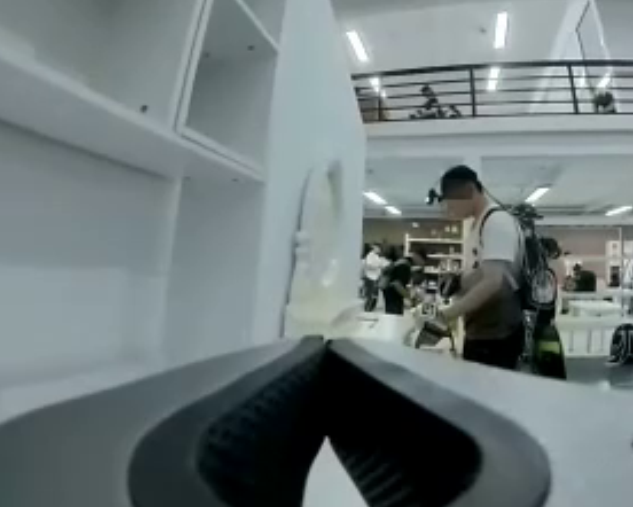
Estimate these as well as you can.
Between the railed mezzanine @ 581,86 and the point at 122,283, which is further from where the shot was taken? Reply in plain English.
Ranking the point at 122,283 and the railed mezzanine @ 581,86 by depth, the farther comes out as the railed mezzanine @ 581,86.

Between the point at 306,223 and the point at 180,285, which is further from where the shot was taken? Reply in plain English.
Ranking the point at 180,285 and the point at 306,223 by depth, the farther comes out as the point at 306,223.

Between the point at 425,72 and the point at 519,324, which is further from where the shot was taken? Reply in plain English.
Ranking the point at 519,324 and the point at 425,72 by depth, the farther comes out as the point at 425,72.

